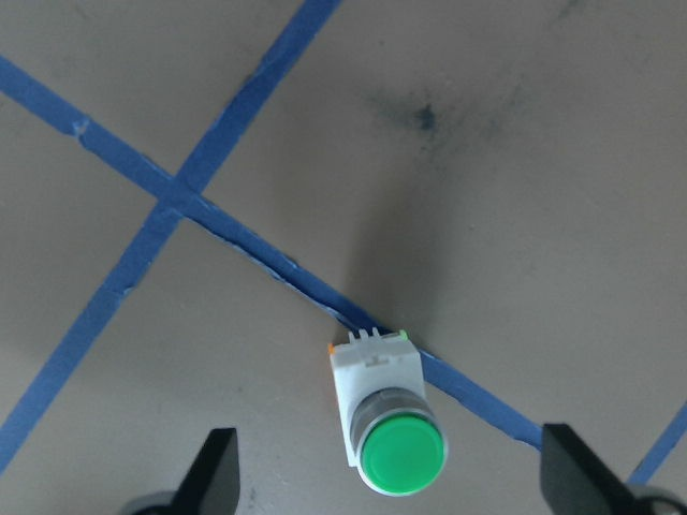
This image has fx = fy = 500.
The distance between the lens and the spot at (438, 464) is 0.143 meters.
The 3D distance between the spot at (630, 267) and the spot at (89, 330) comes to 0.220 meters.
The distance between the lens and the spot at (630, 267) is 0.213 meters.
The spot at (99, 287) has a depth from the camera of 0.182 meters.
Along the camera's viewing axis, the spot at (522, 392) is 0.214 meters out.
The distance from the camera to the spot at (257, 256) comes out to 0.189 meters.
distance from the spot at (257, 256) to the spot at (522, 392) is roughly 0.126 meters
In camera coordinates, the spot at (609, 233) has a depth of 0.210 meters.
